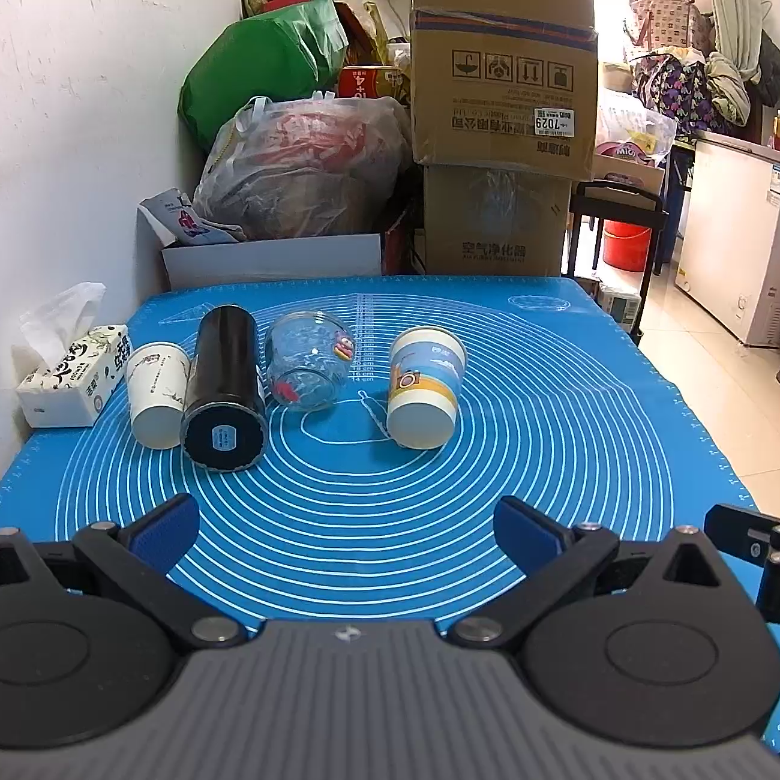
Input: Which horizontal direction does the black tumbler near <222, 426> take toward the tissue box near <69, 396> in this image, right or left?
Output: left
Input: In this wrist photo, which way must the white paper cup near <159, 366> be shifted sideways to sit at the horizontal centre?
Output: right
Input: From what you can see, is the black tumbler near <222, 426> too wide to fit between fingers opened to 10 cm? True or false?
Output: false
